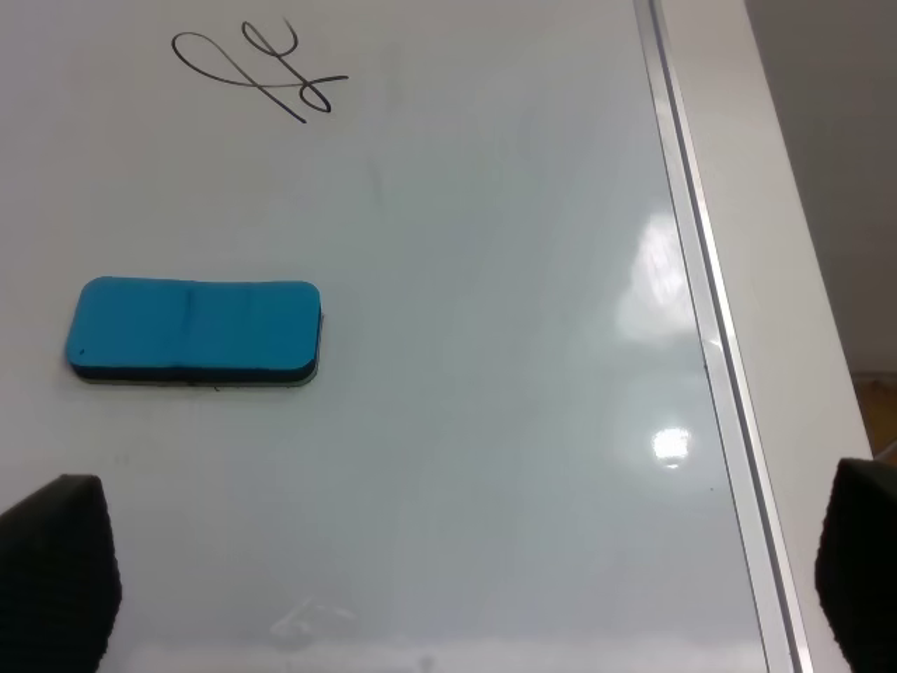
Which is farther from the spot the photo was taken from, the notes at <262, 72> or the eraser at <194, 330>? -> The notes
